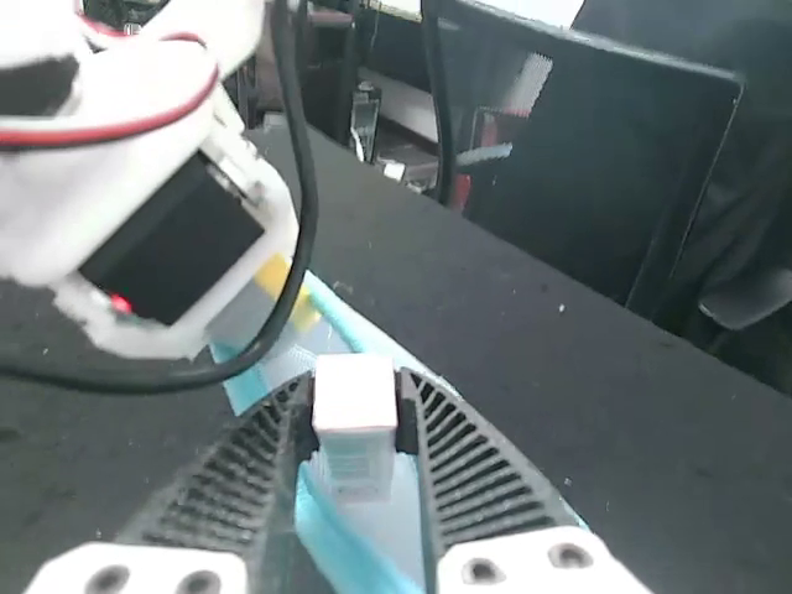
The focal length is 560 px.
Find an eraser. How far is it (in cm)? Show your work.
Location: (355, 433)
Opposite edges: (313, 429), (396, 429)
Size in the image = 396 − 313 = 83 px
True size ≈ 1.7 cm
Depth = focal length × true size / size in the image = 560 × 1.7 / 83 = 11.5 cm
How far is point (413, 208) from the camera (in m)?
0.55
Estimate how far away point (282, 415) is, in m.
0.11
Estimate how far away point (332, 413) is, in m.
0.12
